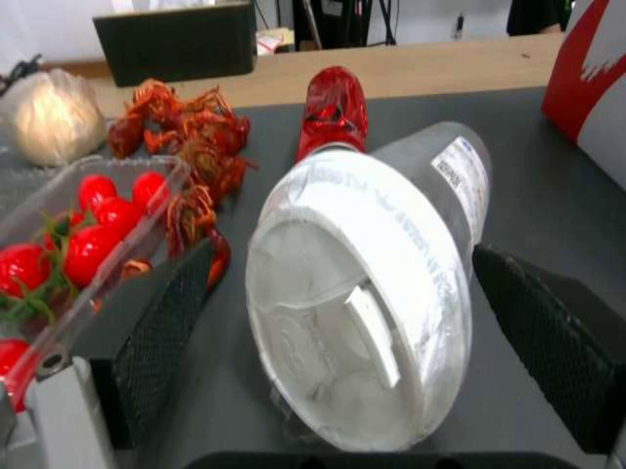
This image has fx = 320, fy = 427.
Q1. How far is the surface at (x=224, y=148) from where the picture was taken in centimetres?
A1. approx. 30.5 centimeters

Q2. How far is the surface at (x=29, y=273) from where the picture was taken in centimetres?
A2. approx. 19.2 centimeters

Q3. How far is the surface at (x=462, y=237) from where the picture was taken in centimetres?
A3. approx. 11.5 centimeters

